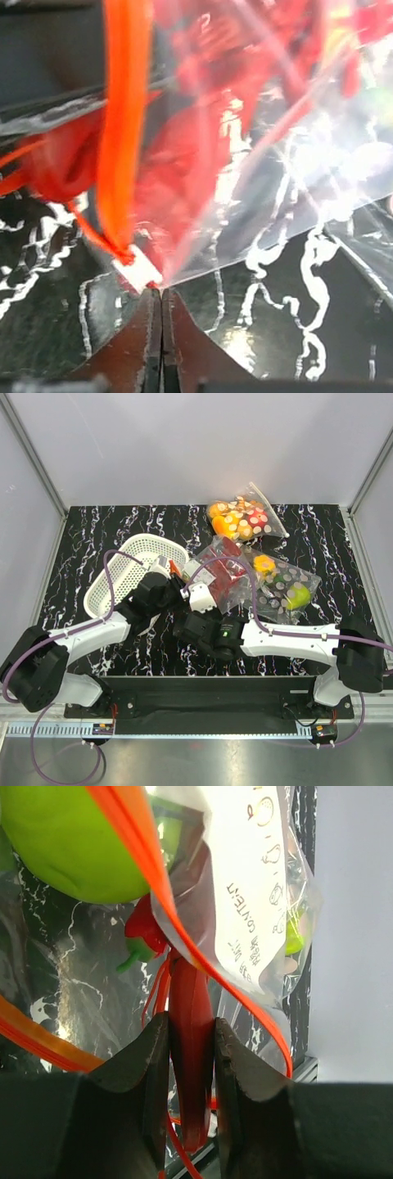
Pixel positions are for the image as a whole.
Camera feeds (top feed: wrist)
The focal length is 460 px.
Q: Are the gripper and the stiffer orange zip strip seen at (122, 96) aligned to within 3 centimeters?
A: no
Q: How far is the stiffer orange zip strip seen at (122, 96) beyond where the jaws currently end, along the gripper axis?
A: 14 millimeters
